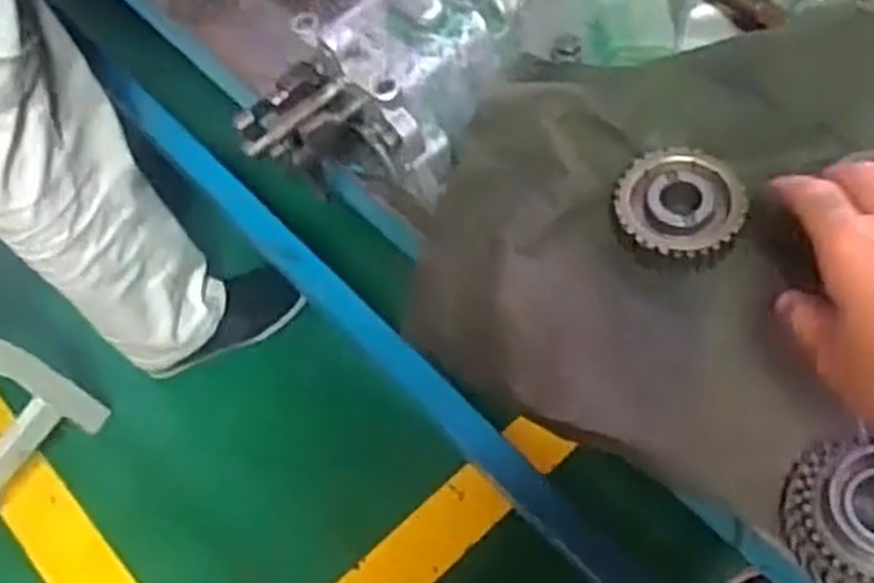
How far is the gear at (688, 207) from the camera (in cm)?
50.6
